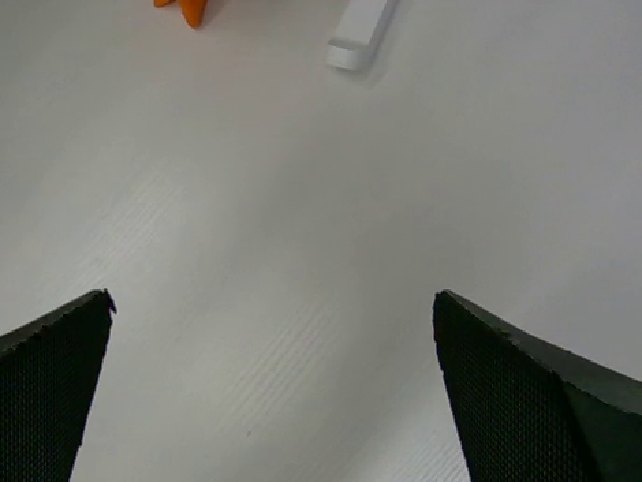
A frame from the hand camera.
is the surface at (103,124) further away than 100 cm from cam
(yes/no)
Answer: No.
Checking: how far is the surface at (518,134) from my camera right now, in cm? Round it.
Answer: 39 cm.
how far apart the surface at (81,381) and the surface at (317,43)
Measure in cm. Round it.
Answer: 36 cm.
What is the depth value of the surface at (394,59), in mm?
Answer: 413 mm.
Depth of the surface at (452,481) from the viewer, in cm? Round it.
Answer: 35 cm.
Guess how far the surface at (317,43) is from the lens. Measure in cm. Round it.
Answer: 42 cm.
